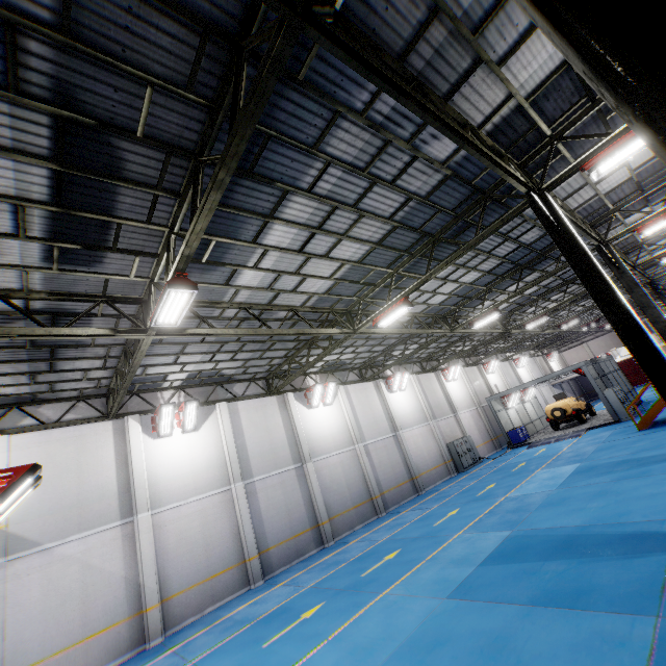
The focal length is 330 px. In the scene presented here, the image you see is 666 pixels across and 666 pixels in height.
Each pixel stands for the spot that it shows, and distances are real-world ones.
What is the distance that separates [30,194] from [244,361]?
10.9 meters

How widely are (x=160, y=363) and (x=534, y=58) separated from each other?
46.6 ft

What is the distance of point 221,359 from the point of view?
48.4ft

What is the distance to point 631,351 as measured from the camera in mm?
7156

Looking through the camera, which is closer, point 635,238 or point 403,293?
point 403,293

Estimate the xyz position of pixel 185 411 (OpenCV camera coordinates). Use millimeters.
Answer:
(-6584, 3513, 14891)

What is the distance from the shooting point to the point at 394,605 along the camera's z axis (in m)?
8.23

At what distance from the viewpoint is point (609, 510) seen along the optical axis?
9.38m

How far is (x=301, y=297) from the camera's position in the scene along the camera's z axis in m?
11.9

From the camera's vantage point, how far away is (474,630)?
6227 millimetres

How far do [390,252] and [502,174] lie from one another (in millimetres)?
4262

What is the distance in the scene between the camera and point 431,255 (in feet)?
36.1

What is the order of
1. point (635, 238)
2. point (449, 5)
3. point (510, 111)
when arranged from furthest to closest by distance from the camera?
1. point (635, 238)
2. point (510, 111)
3. point (449, 5)

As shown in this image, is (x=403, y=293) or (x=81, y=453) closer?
(x=403, y=293)

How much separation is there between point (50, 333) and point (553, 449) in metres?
26.0

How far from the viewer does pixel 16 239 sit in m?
6.23

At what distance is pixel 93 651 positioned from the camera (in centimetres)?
1059

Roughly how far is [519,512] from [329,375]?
12947 mm

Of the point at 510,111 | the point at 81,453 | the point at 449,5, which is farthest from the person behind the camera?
the point at 81,453

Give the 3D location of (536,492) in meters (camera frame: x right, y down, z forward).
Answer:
(8.19, 6.43, 13.41)

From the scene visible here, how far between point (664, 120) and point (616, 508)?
38.9 ft

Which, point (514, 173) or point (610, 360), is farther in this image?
point (610, 360)

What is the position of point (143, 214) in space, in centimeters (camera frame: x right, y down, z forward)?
(-382, -238, 670)
